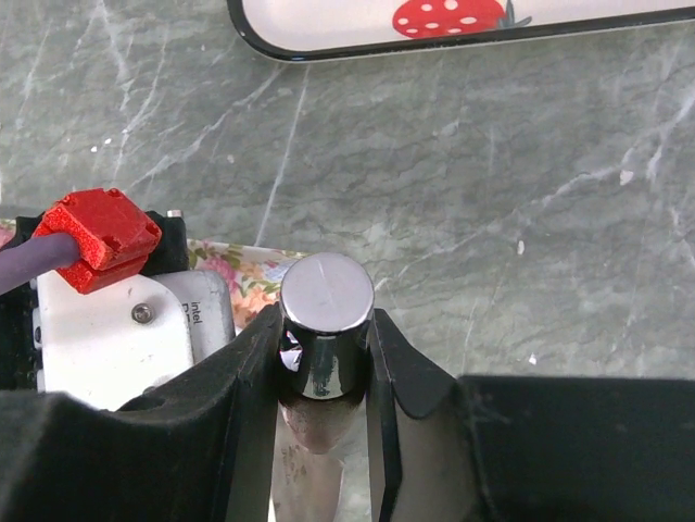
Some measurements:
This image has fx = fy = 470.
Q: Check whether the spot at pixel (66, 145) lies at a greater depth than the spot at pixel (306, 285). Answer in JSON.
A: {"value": true}
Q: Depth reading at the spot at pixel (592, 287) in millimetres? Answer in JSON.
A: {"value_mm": 279}
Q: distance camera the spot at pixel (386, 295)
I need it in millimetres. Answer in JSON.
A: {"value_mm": 290}
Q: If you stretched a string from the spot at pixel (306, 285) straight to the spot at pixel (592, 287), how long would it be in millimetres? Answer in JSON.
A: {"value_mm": 229}
